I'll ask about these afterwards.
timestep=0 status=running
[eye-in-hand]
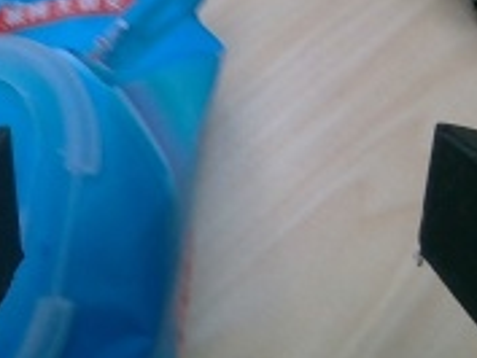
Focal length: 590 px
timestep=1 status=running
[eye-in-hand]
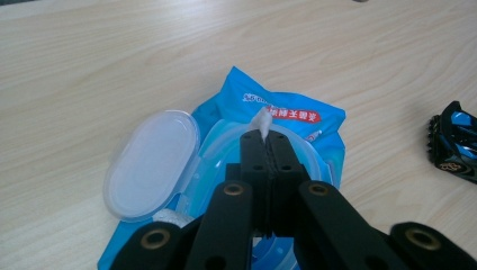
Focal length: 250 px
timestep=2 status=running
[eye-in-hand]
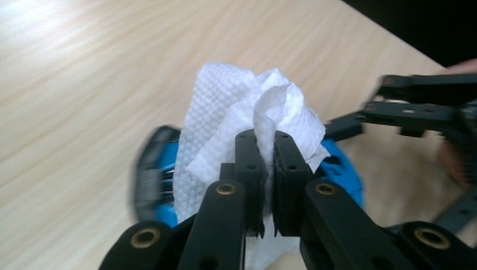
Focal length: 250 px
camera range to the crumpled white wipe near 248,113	4 inches
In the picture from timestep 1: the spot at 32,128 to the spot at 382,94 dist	14 inches
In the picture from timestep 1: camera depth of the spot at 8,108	8 inches
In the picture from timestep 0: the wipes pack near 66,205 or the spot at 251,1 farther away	the spot at 251,1
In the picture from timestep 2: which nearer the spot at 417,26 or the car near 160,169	the car near 160,169
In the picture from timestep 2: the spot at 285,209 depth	3 inches
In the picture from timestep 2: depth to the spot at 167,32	9 inches
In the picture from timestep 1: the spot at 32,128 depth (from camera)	8 inches
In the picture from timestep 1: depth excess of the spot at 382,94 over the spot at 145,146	4 inches
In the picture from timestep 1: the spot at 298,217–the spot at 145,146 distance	6 inches
